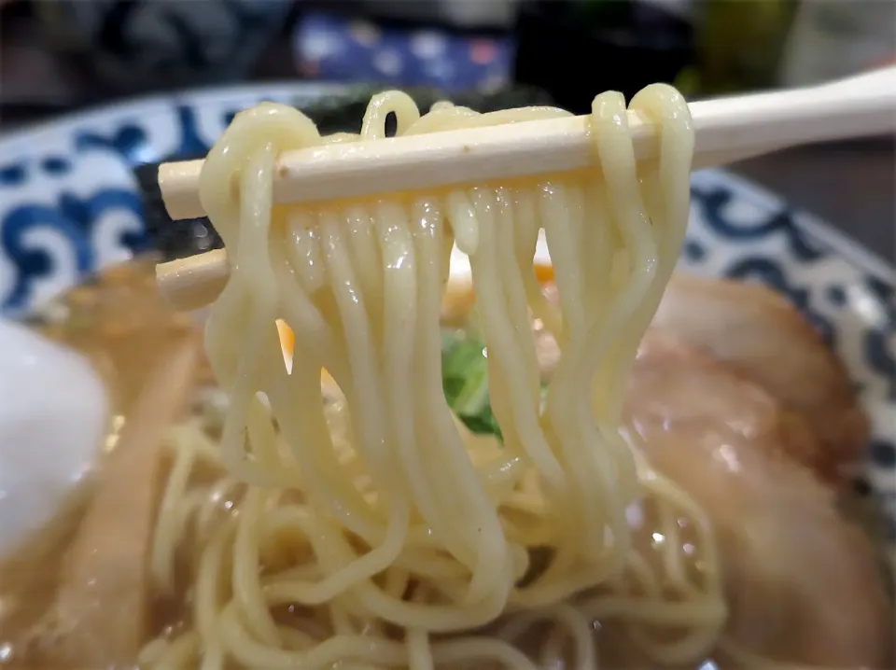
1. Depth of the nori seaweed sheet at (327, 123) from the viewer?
Its depth is about 31.7 cm.
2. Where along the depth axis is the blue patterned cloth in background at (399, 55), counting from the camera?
Roughly 43.7 cm.
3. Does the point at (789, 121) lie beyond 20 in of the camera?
No.
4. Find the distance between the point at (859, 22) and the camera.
The camera is 39.8 cm from the point at (859, 22).
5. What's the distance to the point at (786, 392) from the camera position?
Maybe 30.7 cm.
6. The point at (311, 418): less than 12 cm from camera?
No.
